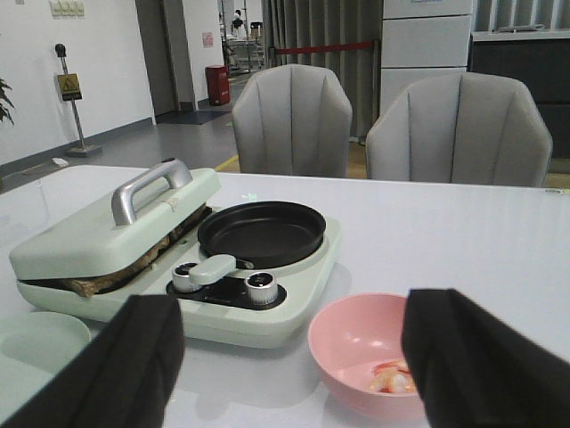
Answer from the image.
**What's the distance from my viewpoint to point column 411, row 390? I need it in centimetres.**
Depth: 36.8 cm.

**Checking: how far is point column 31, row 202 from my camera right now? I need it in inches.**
It's 36.4 in away.

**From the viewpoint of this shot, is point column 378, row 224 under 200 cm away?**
Yes.

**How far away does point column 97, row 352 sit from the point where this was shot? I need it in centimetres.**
Somewhere near 7.8 cm.

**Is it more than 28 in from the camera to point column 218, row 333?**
No.

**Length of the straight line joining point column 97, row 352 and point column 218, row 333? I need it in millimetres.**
The distance is about 371 mm.

